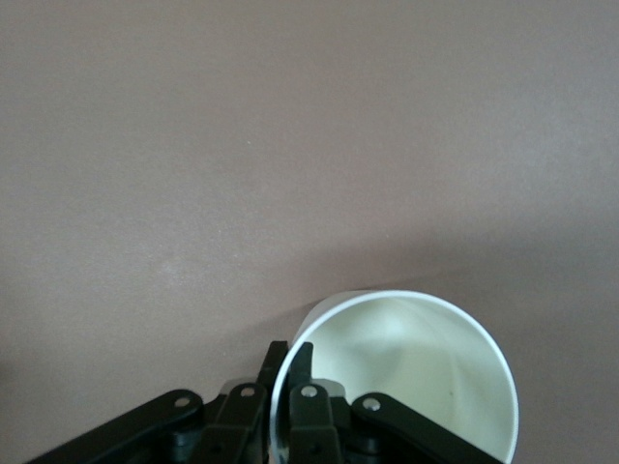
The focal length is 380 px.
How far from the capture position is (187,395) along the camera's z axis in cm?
11.4

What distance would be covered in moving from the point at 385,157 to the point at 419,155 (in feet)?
0.06

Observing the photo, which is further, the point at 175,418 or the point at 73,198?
the point at 73,198

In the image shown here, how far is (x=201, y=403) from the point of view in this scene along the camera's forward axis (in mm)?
112

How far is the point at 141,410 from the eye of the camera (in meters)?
0.11

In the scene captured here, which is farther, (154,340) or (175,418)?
(154,340)

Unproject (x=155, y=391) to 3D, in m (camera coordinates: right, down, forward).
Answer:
(-0.084, 0.084, 0.200)

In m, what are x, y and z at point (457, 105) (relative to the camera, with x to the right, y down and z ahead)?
(0.079, -0.071, 0.202)

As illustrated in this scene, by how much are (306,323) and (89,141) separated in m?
0.16

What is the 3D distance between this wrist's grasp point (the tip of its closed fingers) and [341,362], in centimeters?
4.6

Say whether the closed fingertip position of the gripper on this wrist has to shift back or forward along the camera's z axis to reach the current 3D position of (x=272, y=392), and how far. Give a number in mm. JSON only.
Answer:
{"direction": "back", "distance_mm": 39}

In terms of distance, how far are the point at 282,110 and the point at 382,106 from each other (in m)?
0.05

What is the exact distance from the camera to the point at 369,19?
206mm

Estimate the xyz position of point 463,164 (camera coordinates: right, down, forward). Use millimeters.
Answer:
(81, -38, 200)

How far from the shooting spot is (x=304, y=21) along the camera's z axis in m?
0.21

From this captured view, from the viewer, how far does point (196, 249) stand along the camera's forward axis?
0.667 ft

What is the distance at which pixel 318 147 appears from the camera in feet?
0.67

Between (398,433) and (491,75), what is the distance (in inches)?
7.44

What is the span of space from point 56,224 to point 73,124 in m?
0.06

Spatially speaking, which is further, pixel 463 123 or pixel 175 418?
pixel 463 123

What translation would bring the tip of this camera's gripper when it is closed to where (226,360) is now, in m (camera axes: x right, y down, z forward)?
(-0.035, 0.004, 0.035)

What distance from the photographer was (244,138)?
0.674ft

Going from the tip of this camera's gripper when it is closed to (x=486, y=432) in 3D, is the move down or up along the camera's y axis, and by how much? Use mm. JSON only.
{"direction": "down", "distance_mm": 19}

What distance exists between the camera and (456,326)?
0.549 feet

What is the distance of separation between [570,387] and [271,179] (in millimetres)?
190
